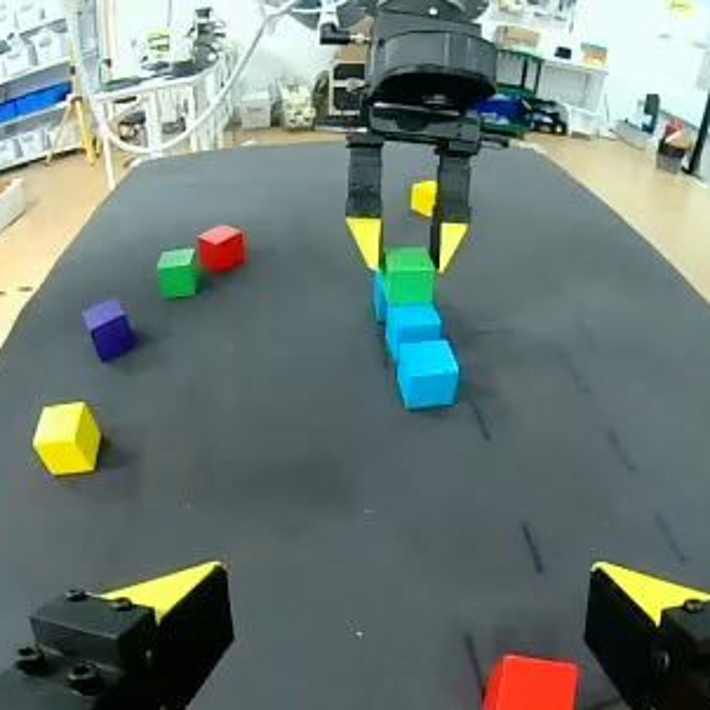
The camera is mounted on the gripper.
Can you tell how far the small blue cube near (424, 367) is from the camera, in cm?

Roughly 29 cm.

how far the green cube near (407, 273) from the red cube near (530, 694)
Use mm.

Roughly 254 mm.

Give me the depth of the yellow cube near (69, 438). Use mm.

Roughly 221 mm.

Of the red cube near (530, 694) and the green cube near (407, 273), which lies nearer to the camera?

The red cube.

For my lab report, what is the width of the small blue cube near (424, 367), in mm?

Roughly 34 mm.

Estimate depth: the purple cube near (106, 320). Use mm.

Roughly 297 mm.

